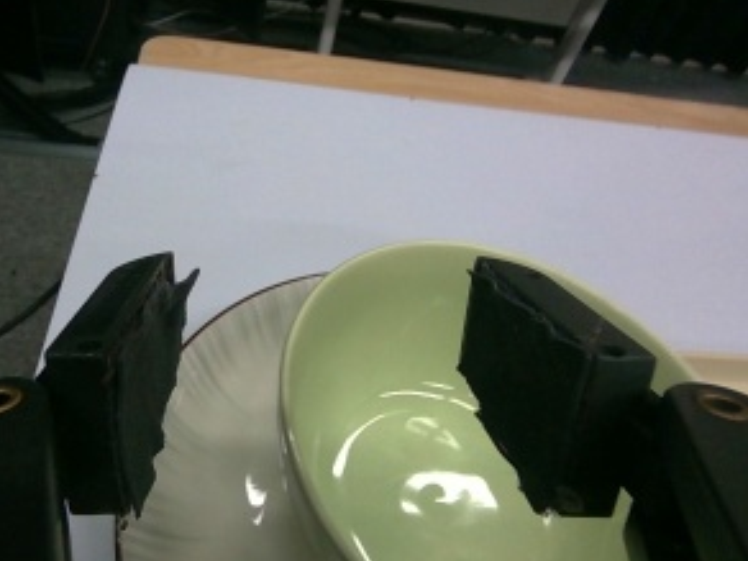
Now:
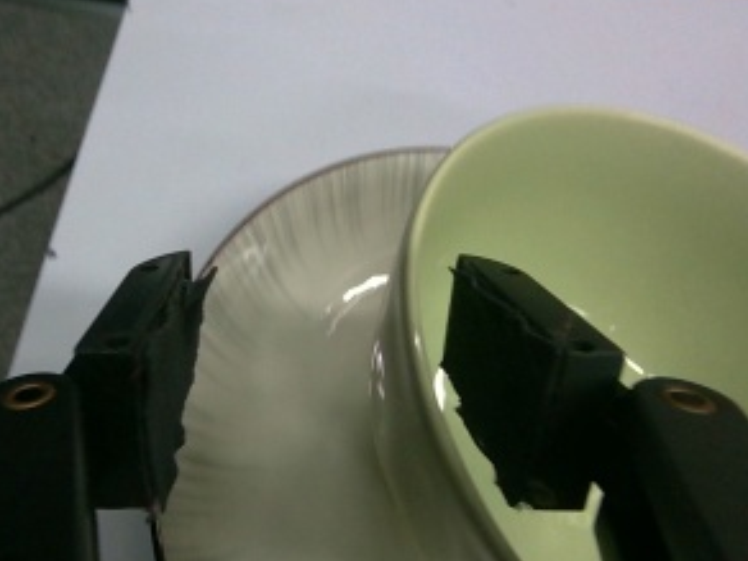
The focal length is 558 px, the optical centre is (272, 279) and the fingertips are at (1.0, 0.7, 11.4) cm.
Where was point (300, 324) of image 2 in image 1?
[240, 422]
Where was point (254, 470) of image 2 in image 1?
[205, 541]
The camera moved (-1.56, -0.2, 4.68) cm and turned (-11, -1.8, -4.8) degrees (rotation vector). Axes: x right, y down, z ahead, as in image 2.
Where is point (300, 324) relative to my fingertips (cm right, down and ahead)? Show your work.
Same point in image 1: (240, 422)
Lens distortion: small
Without the rotation = (240, 422) rotated by (11, 1.8, 4.8) degrees = (251, 310)
Shift in x = 251 − 300 = -49 px
Pixels from centre = 251 − 272 = -21 px
Depth = (focal length × move right − pixels from centre × move ahead) / shift = (558 × (-1.56) − (-21) × 4.68) / (-49) = (-870.48 − (-98.28)) / (-49) = -772.2 / (-49) = 15.8 cm
Right of the camera = (x − centre x) × depth / focal length = (300 − 272) × 15.8 / 558 = 0.8 cm
Down from the camera = (y − centre y) × depth / focal length = (324 − 279) × 15.8 / 558 = 1.3 cm
Offset = (right, down, depth) − fingertips = (0.8, 1.3, 15.8) − (1.0, 0.7, 11.4) = (-0.2, 0.6, 4.4) cm
Between the fingers? no
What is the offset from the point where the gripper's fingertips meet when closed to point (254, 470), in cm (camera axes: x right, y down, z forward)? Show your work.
Same point in image 1: (205, 541)
Lens distortion: small
Without the rotation = (205, 541) rotated by (11, 1.8, 4.8) degrees = (211, 414)
Shift in y = 414 − 470 = -56 px
Pixels from centre = 414 − 279 = 135 px
Depth = (focal length × move down − pixels from centre × move ahead) / shift = (558 × (-0.2) − 135 × 4.68) / (-56) = (-111.6 − 631.8) / (-56) = -743.4 / (-56) = 13.3 cm
Right of the camera = (x − centre x) × depth / focal length = (254 − 272) × 13.3 / 558 = -0.4 cm
Down from the camera = (y − centre y) × depth / focal length = (470 − 279) × 13.3 / 558 = 4.6 cm
Offset = (right, down, depth) − fingertips = (-0.4, 4.6, 13.3) − (1.0, 0.7, 11.4) = (-1.4, 3.9, 1.9) cm
Between the fingers? no
